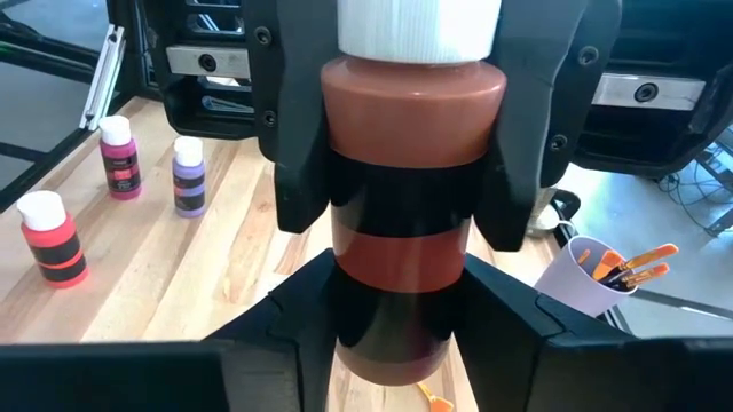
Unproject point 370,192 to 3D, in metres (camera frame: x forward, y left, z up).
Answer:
(0.071, -0.001, 0.002)

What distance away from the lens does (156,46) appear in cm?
12.5

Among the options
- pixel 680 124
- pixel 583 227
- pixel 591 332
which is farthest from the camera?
pixel 583 227

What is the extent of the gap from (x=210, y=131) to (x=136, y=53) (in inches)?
20.57

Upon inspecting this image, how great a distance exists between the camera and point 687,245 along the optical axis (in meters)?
2.433

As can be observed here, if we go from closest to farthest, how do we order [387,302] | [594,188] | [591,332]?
[591,332] < [387,302] < [594,188]

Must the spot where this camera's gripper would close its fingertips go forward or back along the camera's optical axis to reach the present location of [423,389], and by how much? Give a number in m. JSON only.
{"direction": "forward", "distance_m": 0.261}

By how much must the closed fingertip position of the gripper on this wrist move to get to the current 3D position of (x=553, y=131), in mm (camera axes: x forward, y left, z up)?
(0, -46, 40)

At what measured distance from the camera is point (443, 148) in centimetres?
6.5

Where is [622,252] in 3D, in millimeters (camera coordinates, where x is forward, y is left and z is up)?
(2184, -1530, -294)

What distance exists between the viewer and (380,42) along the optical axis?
62 mm

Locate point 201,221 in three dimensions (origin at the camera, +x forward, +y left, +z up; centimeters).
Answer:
(45.0, 19.8, -2.3)

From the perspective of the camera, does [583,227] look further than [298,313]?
Yes

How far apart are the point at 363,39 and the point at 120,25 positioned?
0.610 m

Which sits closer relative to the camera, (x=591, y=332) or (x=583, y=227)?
(x=591, y=332)

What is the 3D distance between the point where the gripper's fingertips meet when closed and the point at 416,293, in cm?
2.7

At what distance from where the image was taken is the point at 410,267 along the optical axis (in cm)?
7.8

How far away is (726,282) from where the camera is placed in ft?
7.294

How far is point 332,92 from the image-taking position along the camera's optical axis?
0.218 ft

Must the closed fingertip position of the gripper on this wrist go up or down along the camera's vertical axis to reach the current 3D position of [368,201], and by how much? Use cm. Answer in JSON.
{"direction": "up", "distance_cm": 1.9}

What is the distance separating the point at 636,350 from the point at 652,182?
3801mm

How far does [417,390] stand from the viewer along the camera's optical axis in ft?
1.215

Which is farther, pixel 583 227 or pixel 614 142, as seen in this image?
pixel 583 227

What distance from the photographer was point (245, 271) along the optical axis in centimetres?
41.7

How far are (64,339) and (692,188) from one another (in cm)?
388.2

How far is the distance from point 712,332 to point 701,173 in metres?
1.676

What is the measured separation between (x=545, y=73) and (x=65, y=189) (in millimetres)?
523
